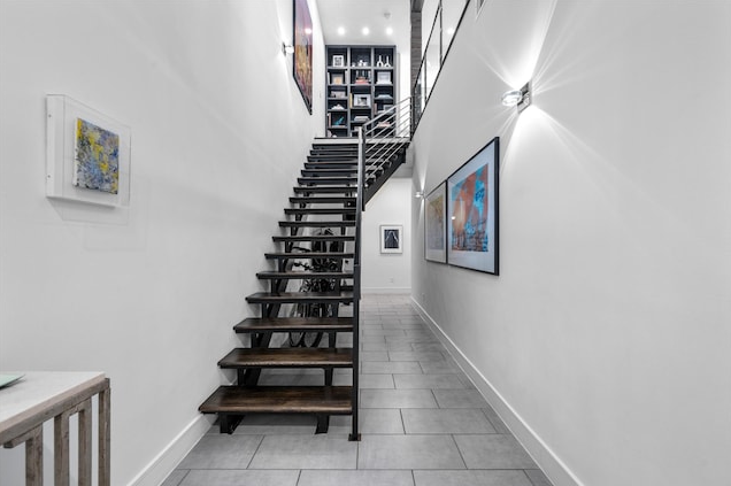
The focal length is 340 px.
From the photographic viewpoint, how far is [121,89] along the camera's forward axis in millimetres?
1557

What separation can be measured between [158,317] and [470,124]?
2900 millimetres

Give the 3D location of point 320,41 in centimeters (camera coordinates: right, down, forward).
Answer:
(-104, -462, 786)

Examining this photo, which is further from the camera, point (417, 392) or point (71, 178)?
point (417, 392)

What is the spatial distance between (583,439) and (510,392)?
789 millimetres

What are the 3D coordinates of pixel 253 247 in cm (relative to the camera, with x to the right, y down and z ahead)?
(-111, 5, 340)

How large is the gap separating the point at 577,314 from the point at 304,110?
569 centimetres

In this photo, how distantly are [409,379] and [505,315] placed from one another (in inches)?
48.6

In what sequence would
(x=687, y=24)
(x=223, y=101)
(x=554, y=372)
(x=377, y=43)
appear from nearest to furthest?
(x=687, y=24)
(x=554, y=372)
(x=223, y=101)
(x=377, y=43)

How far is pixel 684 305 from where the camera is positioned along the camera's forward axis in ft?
3.48

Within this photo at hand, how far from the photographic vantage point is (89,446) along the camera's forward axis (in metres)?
0.86

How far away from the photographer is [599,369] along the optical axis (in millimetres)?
1461

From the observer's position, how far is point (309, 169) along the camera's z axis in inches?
238

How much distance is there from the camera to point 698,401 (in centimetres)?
102

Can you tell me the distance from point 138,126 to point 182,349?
1.26 m

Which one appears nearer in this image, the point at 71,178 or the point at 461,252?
the point at 71,178

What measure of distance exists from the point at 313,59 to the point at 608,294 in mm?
7082

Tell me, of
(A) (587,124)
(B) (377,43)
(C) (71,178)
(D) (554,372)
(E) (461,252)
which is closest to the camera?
(C) (71,178)

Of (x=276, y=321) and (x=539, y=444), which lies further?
(x=276, y=321)

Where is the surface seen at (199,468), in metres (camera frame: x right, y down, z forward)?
(-0.94, 1.27, 1.93)

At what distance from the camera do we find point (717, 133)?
3.17 ft

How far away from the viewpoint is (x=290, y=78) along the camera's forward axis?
5016mm

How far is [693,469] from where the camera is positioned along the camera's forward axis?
1.05 metres
